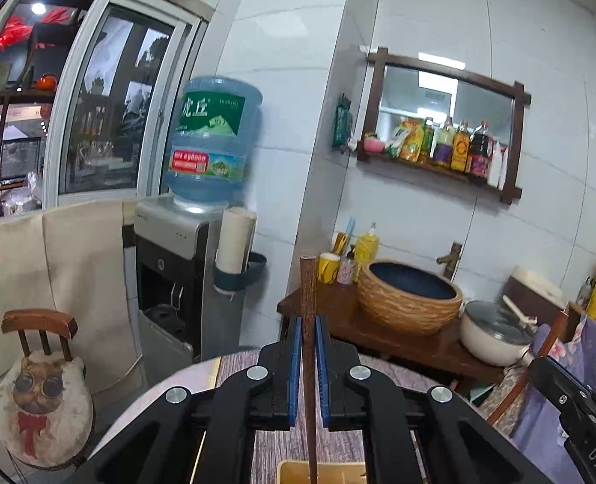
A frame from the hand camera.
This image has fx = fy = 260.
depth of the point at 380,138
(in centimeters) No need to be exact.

104 cm

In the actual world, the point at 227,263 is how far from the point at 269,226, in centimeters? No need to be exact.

23 cm

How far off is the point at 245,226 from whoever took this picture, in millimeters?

674 mm

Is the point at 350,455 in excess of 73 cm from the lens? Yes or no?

no

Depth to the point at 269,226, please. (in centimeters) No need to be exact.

87 cm

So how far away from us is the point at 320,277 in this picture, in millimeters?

1056 mm

